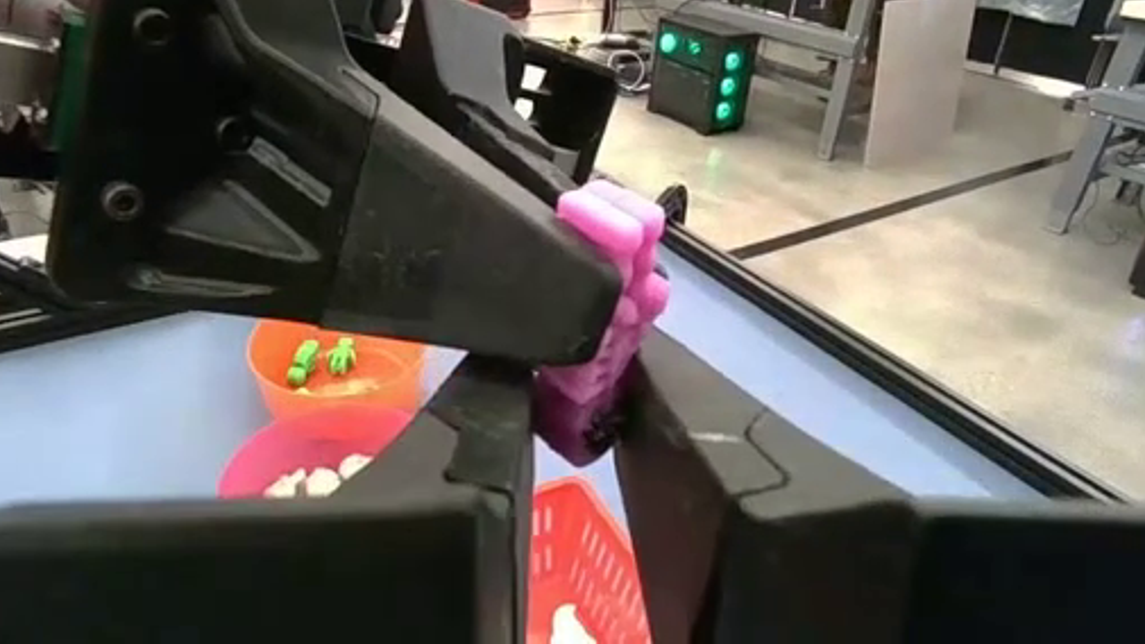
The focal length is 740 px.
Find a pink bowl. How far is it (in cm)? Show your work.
Position in the image: (307, 441)
Opposite edges: (224, 474), (401, 411)
Span in pixels = sqrt((401 - 224)^2 + (474 - 411)^2) = 188 px
Real span ≈ 10.3 cm
Depth = focal length * real span / span in pixels = 740 * 10.3 / 188 = 40.5 cm
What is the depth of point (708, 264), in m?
0.670
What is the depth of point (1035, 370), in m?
1.902
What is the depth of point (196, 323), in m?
0.575
